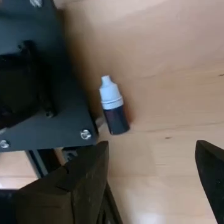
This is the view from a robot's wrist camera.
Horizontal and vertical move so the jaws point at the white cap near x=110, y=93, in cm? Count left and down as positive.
(+2.4, -1.6)

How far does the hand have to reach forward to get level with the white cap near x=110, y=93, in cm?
6.1

